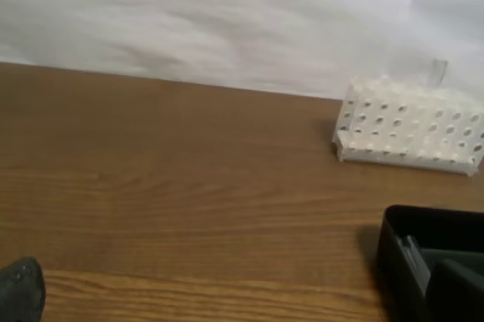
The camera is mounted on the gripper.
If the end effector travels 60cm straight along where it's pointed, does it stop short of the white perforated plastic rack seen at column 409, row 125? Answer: No
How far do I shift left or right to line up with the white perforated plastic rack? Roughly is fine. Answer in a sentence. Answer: Lining my fingers up with the white perforated plastic rack takes a sideways move of 20cm right.
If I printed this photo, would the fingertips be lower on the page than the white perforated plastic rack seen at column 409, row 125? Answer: Yes.
